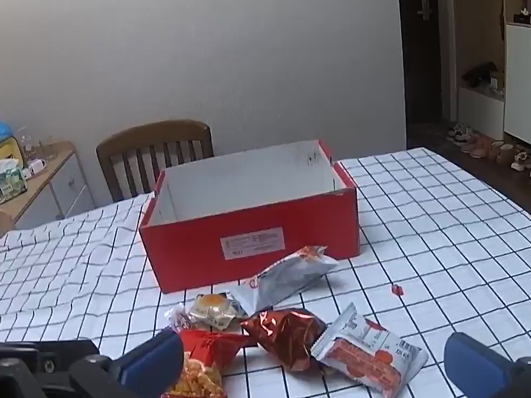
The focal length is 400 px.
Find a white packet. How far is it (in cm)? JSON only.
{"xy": [358, 347], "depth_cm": 35.7}
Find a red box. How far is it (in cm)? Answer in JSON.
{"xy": [220, 218], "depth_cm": 47.3}
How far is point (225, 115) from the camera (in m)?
1.363
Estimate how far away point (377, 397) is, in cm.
35.5
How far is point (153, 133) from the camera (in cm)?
127.7
